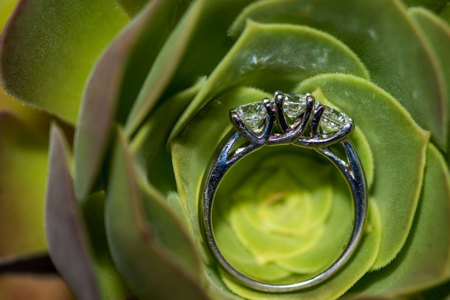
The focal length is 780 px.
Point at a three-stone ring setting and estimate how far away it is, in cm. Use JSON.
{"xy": [290, 132], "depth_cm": 10.4}
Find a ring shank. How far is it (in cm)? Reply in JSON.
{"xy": [227, 163], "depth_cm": 10.0}
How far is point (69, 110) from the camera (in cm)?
9.9
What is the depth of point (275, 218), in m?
0.106
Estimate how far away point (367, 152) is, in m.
0.101
